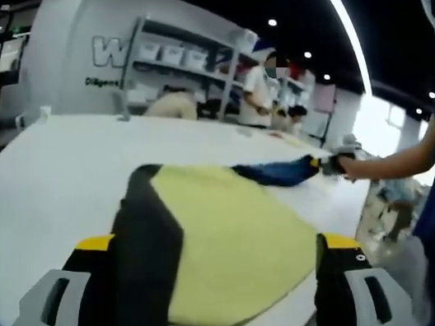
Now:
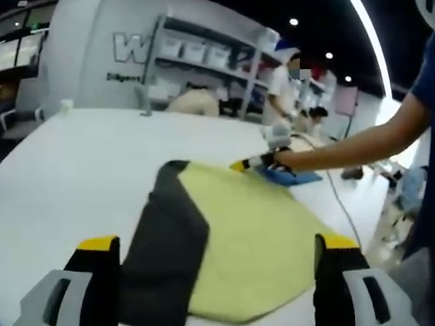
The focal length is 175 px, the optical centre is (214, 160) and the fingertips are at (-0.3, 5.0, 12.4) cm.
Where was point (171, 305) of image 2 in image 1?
[151, 315]
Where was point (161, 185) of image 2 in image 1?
[132, 191]
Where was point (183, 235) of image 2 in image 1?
[157, 241]
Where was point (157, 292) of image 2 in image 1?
[136, 301]
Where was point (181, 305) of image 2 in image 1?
[161, 314]
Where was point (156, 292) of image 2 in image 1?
[135, 301]
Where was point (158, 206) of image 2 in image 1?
[130, 212]
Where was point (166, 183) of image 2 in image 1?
[138, 189]
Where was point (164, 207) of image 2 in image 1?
[136, 212]
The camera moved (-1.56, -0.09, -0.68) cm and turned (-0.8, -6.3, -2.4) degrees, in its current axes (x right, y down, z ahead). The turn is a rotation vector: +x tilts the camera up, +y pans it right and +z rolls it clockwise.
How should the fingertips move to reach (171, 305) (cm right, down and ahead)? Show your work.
In image 1: (151, 315)
Lens distortion: too large to triangulate
Depth ≈ 14.7 cm
Right of the camera ≈ -4.9 cm
Down from the camera ≈ 16.9 cm
From the fingertips = (right, down, depth) - fingertips = (-4.9, 16.9, 14.7) - (-0.3, 5.0, 12.4) = (-4.6, 11.9, 2.3) cm
If I closed now, would that point be between the fingertips? no
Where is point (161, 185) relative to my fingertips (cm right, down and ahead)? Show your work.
In image 1: (132, 191)
Lens distortion: small
Corrected for the turn = (132, 191) rotated by (0.8, 6.3, 2.4) degrees = (153, 184)
Disparity in x = 153 - 161 = -8 px, too small to triangulate
Depth ≈ 35.8 cm
Right of the camera ≈ -11.3 cm
Down from the camera ≈ 5.3 cm
From the fingertips = (right, down, depth) - fingertips = (-11.3, 5.3, 35.8) - (-0.3, 5.0, 12.4) = (-11.0, 0.3, 23.4) cm
If I closed now, would that point be between the fingertips? no
